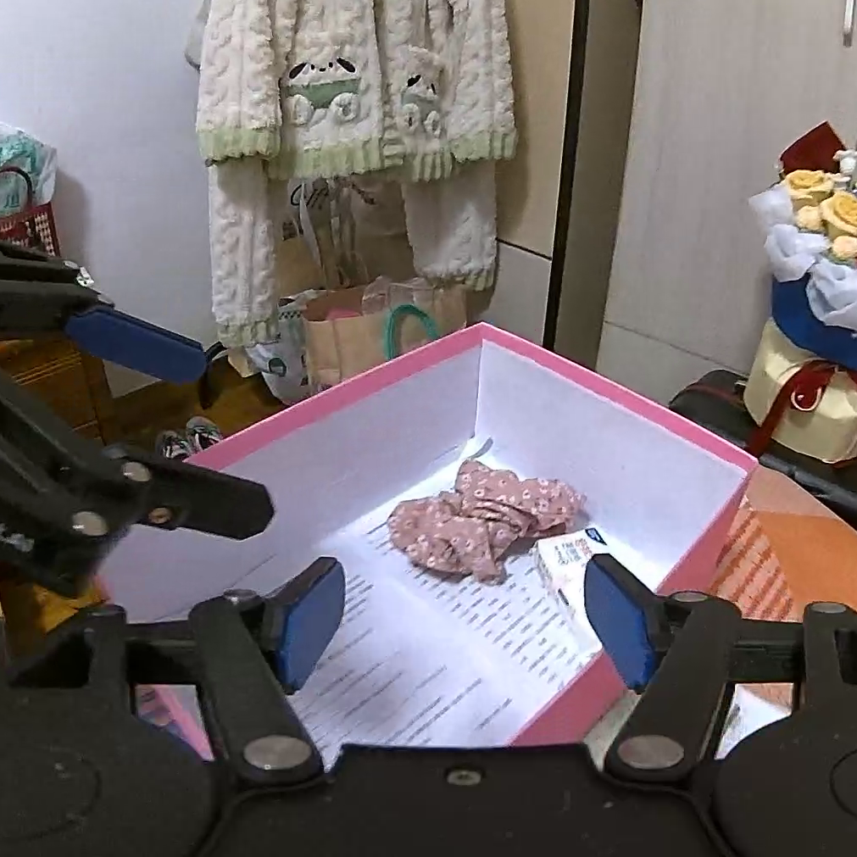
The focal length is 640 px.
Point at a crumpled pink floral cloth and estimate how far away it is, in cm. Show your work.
Pixel: (484, 520)
Opposite edges: (415, 565), (538, 478)
Size in pixels = sqrt((538 - 415)^2 + (565 - 478)^2) = 151 px
True size ≈ 8.7 cm
Distance = focal length * true size / size in pixels = 640 * 8.7 / 151 = 36.9 cm
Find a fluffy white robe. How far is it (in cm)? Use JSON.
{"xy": [353, 41], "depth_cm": 82.6}
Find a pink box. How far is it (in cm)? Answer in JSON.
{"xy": [615, 389], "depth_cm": 36.2}
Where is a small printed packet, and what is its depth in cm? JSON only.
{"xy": [569, 559], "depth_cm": 36.6}
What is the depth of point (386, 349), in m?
1.139
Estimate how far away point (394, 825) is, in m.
0.048
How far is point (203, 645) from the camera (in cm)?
8.0
